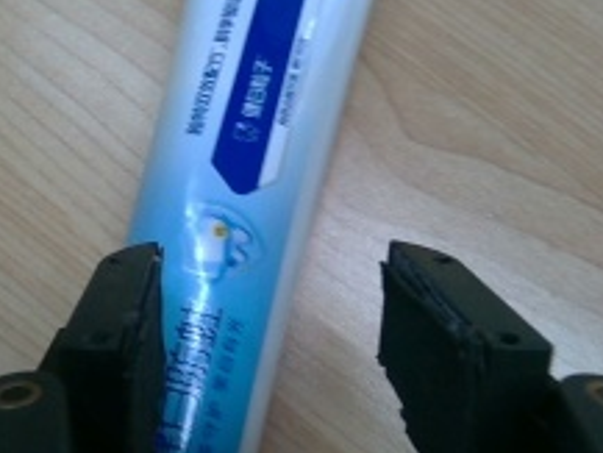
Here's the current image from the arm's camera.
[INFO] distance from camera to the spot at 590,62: 17.0 cm.
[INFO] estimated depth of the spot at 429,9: 17.3 cm.
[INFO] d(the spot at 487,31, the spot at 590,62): 2.7 cm.
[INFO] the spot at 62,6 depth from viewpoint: 17.1 cm.
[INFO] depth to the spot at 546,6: 17.4 cm.
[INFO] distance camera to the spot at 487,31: 17.2 cm.
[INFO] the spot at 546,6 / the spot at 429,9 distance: 3.1 cm.
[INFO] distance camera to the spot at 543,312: 15.2 cm.
